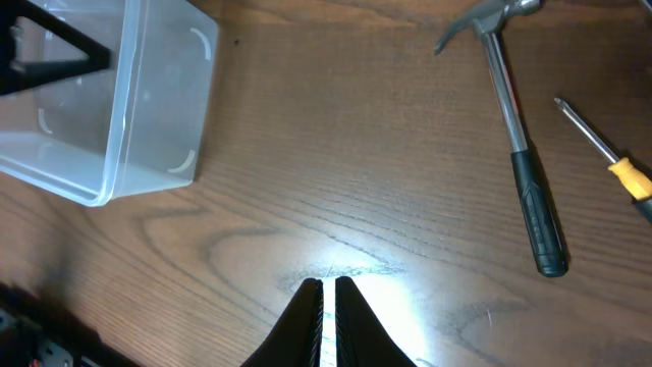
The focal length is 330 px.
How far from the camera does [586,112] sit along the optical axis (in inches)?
7.99

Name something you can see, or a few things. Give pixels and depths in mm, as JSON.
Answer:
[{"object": "container", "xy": [153, 121], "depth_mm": 261}, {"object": "hammer", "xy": [520, 153], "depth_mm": 211}, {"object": "screwdriver", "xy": [611, 162], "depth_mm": 197}]

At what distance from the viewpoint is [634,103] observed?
0.635 feet

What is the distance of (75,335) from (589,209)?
0.56 metres

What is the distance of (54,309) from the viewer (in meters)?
0.44

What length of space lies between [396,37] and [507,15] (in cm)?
7.3

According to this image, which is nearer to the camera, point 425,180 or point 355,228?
point 425,180

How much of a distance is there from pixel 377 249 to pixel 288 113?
13.6 centimetres

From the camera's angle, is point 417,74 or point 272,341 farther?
point 417,74

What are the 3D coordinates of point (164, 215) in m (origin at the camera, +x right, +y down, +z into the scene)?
(-0.169, 0.036, 0.350)

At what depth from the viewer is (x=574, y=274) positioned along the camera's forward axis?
0.21 meters

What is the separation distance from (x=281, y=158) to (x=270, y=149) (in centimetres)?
1.4

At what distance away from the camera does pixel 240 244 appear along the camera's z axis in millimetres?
311

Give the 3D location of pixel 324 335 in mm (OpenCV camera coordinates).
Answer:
(1, 129, 278)

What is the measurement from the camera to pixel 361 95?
0.26m

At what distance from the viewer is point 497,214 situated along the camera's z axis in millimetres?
225

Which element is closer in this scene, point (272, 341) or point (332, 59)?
point (272, 341)

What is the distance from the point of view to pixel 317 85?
0.27 m
